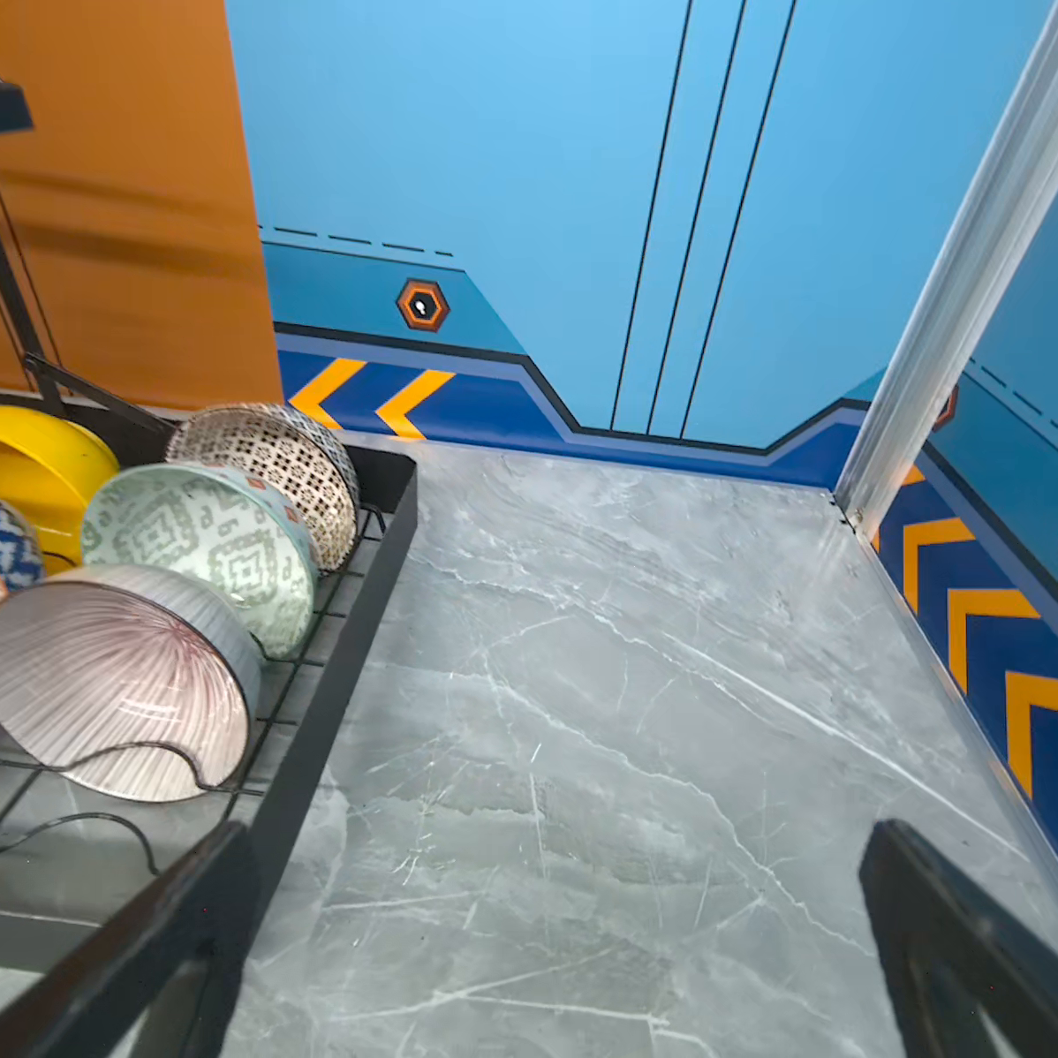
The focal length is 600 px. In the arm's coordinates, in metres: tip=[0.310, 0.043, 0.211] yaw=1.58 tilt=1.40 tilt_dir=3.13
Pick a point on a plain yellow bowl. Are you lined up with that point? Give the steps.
Plain yellow bowl: pixel (17, 452)
Where the gripper would land if lowered straight down: below the image
Error right in the image ~ -0.288 m
Error up in the image ~ 0.238 m
Image right, in the arm's axes = (cos(yaw), sin(yaw)) = (cos(1.58), sin(1.58)) = (-0.009, 1.000)
Image up, in the arm's axes = (-sin(yaw), cos(yaw)) = (-1.000, -0.009)
Move = error right * image right + error up * image up = -0.288 * (-0.009, 1.000) + 0.238 * (-1.000, -0.009) = (-0.235, -0.290) m
New position = tip + move = (0.310, 0.043) + (-0.235, -0.290) = (0.075, -0.247) m
Length of the move = sqrt((-0.235)**2 + (-0.290)**2) = 0.373 m
Lined up (within 0.02 m)? 0.373 >= 0.02, so no
